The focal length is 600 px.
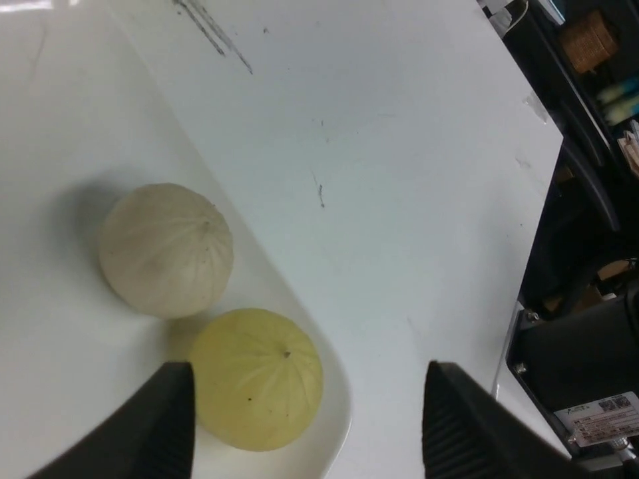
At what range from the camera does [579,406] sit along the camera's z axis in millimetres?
429

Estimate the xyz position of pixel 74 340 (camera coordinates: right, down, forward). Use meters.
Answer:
(-0.079, 0.033, 0.191)

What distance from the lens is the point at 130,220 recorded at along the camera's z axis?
20.3cm

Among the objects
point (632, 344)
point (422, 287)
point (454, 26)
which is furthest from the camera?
point (454, 26)

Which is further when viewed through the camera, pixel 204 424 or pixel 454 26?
pixel 454 26

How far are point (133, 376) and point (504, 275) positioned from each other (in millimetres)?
320

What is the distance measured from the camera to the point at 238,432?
0.675ft

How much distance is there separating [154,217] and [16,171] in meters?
0.049

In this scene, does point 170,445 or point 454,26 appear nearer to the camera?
point 170,445

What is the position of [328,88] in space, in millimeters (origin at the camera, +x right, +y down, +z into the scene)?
(5, -94, 373)

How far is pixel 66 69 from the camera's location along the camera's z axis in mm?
228

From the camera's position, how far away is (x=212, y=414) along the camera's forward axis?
206mm

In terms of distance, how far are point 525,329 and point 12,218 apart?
14.62 inches

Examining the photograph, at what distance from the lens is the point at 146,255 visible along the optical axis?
20.1 cm

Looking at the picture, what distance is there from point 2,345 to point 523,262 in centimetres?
40.5

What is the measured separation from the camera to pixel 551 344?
1.427ft

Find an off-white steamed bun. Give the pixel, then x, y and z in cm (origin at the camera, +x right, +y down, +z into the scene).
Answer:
(166, 249), at (-5.2, 0.4, 20.3)

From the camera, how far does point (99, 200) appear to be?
219mm
